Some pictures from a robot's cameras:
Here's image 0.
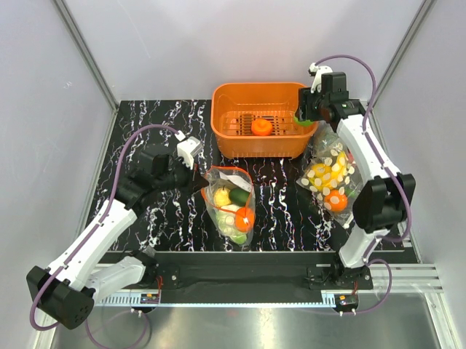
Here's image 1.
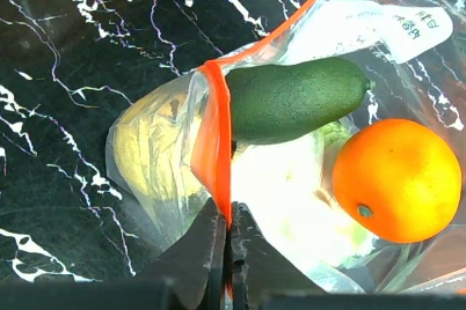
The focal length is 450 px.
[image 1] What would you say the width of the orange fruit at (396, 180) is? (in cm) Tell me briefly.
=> The physical width of the orange fruit at (396, 180) comes out to 7.3 cm.
